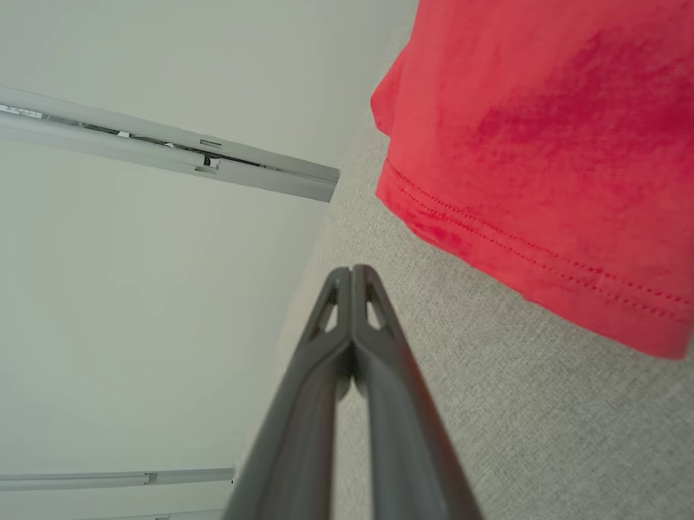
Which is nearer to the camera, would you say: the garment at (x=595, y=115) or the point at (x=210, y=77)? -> The garment at (x=595, y=115)
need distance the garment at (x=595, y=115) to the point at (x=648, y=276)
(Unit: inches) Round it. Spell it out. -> Two inches
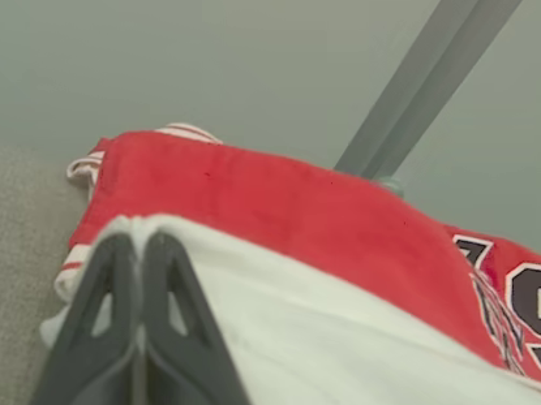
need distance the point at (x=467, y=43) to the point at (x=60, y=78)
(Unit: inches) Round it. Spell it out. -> Fourteen inches
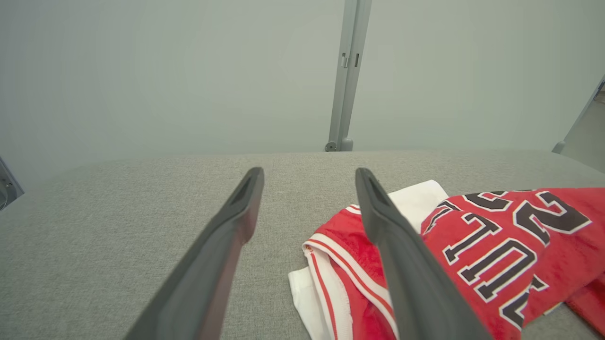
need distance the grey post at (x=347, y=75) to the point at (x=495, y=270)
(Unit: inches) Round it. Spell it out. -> Twenty-three inches
